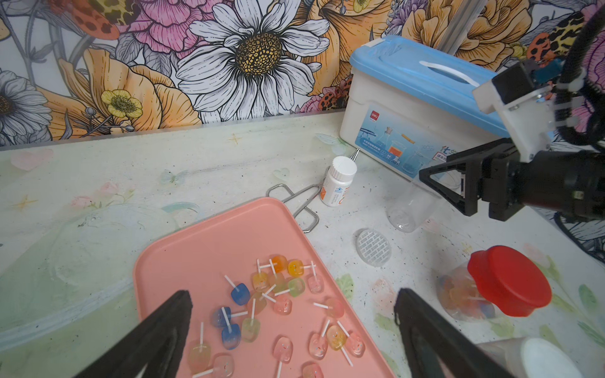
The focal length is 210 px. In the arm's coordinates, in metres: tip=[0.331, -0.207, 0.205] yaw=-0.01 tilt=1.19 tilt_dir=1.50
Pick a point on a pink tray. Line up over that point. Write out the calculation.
Pink tray: pixel (196, 249)
Spot straight below the gripper: (269, 350)
Error right in the picture ≈ -0.115 m
Error up in the picture ≈ 0.111 m
Picture right, in the arm's axes = (cos(yaw), sin(yaw)) = (cos(-0.01), sin(-0.01)) = (1.000, -0.010)
Picture up, in the arm's axes = (-sin(yaw), cos(yaw)) = (0.010, 1.000)
Move = error right · picture right + error up · picture up = -0.115 · (1.000, -0.010) + 0.111 · (0.010, 1.000) = (-0.114, 0.112) m
Target = tip + move = (0.331, -0.207) + (-0.114, 0.112) = (0.217, -0.095) m
Length of the move = √((-0.114)² + 0.112²) = 0.160 m
Lined up before the move (within 0.02 m)? 0.160 ≥ 0.02, so no
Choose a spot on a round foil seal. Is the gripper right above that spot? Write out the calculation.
Round foil seal: pixel (372, 246)
Spot straight below the gripper: (269, 350)
Error right in the picture ≈ 0.161 m
Error up in the picture ≈ 0.132 m
Picture right, in the arm's axes = (cos(yaw), sin(yaw)) = (cos(-0.01), sin(-0.01)) = (1.000, -0.010)
Picture up, in the arm's axes = (-sin(yaw), cos(yaw)) = (0.010, 1.000)
Move = error right · picture right + error up · picture up = 0.161 · (1.000, -0.010) + 0.132 · (0.010, 1.000) = (0.162, 0.130) m
Target = tip + move = (0.331, -0.207) + (0.162, 0.130) = (0.493, -0.077) m
Length of the move = √(0.162² + 0.130²) = 0.208 m
Lined up (within 0.02 m)? 0.208 ≥ 0.02, so no
